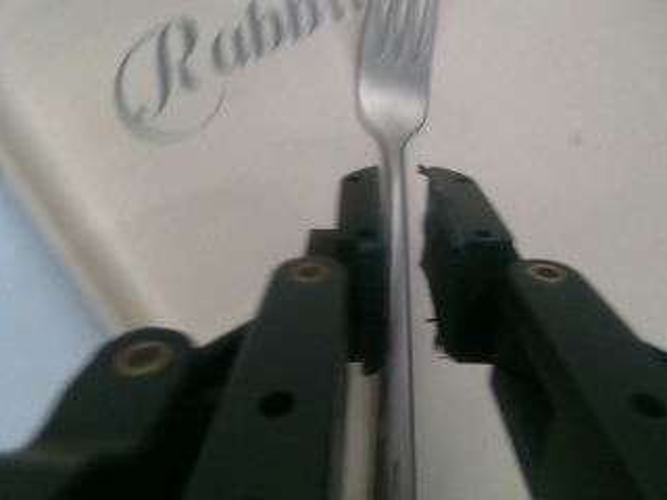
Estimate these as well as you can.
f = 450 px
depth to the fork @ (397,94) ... 144 mm
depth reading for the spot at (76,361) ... 121 mm
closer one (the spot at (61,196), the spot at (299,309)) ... the spot at (299,309)
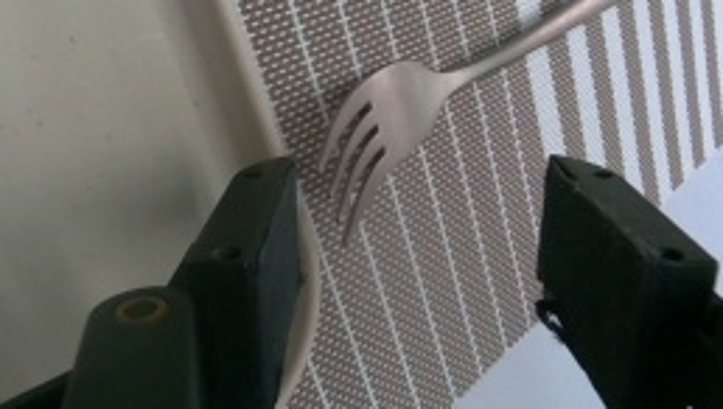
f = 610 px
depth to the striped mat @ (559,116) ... 201 mm
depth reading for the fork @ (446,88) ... 163 mm
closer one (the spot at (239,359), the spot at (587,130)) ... the spot at (239,359)
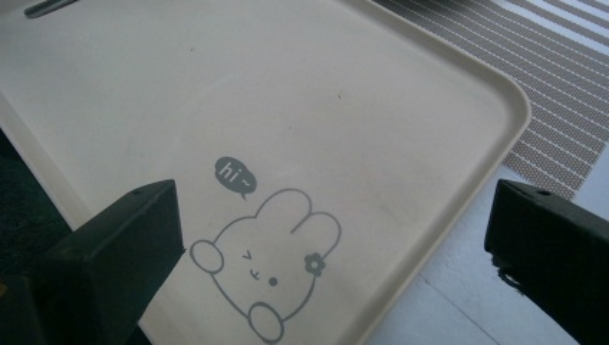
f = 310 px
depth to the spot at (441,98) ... 223 mm
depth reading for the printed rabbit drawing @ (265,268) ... 168 mm
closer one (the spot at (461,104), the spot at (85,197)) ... the spot at (85,197)
